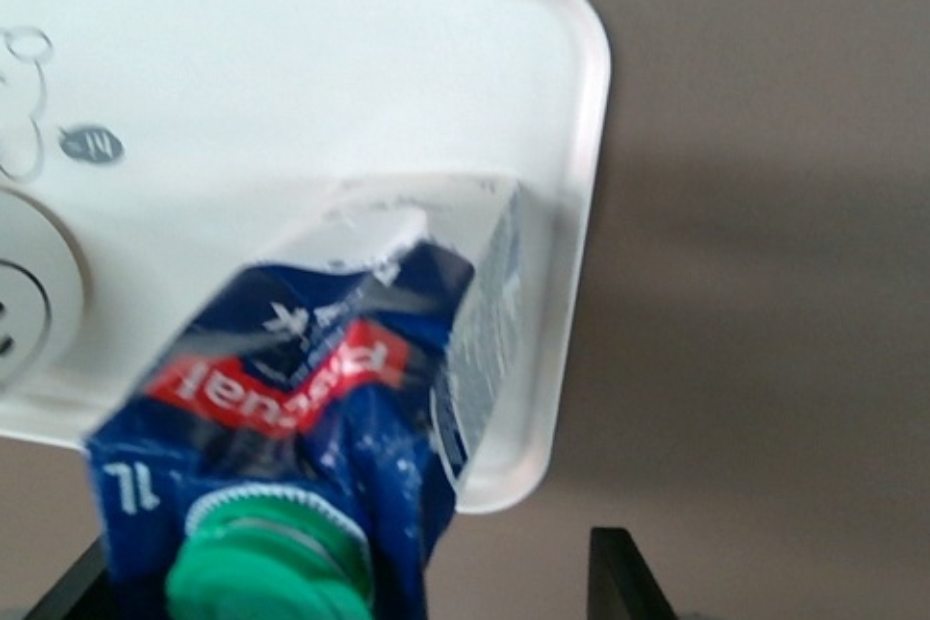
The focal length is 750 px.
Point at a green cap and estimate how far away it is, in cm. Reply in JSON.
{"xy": [270, 584], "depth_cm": 10.7}
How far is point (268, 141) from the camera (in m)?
0.29
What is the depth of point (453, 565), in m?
0.35
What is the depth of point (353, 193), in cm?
28.7
